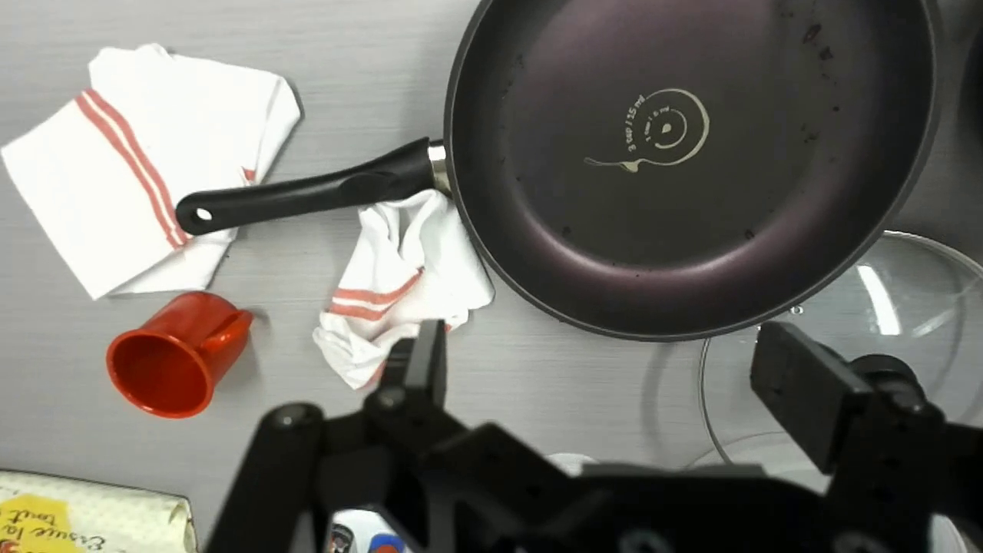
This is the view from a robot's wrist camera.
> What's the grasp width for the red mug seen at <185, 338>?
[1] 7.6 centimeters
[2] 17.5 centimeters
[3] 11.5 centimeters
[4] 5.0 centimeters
1
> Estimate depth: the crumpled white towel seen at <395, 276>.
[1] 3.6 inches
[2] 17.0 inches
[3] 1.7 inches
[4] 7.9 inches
2
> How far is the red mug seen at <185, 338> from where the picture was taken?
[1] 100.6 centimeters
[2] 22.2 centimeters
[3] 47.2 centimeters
3
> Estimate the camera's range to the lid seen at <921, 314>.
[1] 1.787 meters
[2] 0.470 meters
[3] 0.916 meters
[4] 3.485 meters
2
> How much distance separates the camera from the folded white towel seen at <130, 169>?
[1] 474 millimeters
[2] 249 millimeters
1
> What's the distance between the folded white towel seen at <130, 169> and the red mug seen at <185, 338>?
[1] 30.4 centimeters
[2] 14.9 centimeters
2
